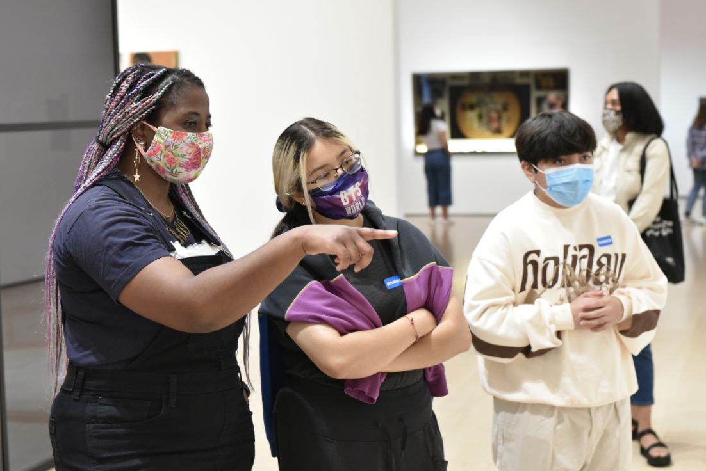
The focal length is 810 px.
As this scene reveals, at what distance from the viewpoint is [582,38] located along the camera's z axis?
1412 centimetres

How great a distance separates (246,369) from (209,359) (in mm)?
355

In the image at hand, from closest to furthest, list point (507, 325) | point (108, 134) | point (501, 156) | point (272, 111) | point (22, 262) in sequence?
1. point (108, 134)
2. point (507, 325)
3. point (22, 262)
4. point (272, 111)
5. point (501, 156)

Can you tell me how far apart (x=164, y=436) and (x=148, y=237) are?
1.54 feet

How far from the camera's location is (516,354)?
102 inches

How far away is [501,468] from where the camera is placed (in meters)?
2.70

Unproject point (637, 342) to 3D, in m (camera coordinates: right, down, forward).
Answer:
(0.94, 0.35, 2.69)

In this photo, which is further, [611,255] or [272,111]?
[272,111]

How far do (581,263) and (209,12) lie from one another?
599 cm

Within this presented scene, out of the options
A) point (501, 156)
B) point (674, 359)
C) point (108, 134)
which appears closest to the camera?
point (108, 134)

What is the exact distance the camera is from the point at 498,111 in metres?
15.5

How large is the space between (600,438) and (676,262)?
6.23ft

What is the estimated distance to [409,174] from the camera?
1642cm

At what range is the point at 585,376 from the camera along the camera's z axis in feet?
8.47

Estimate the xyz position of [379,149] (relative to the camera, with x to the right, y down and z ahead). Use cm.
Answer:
(23, -75, 711)

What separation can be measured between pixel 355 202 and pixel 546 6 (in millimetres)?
13320

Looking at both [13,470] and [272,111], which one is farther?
[272,111]

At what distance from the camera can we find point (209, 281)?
4.73 feet

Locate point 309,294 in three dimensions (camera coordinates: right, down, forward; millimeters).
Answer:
(-109, 148, 2023)

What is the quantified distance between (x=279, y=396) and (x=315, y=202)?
52 centimetres

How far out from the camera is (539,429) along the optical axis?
2615 mm

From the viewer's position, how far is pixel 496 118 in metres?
15.6

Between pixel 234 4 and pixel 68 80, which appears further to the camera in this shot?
pixel 234 4
